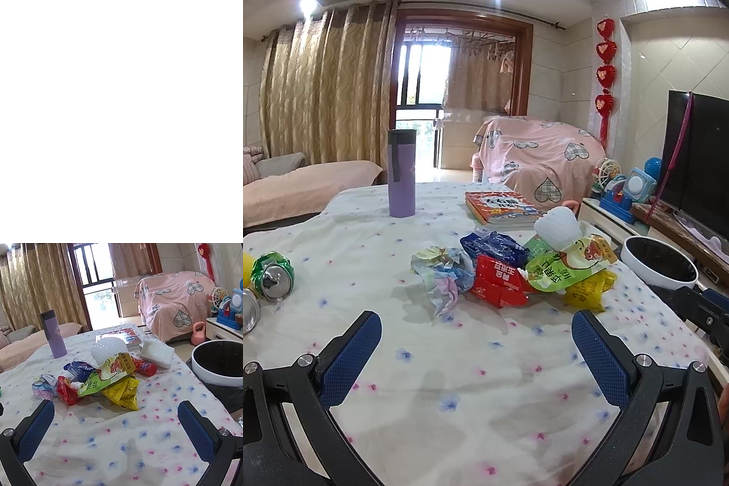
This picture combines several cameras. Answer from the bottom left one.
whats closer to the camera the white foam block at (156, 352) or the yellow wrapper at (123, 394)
The yellow wrapper.
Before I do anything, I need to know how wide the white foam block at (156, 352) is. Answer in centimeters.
Approximately 7.9 cm.
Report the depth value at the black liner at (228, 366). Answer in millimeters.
Approximately 352 mm.
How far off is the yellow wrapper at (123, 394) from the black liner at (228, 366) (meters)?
Approximately 0.348 m.
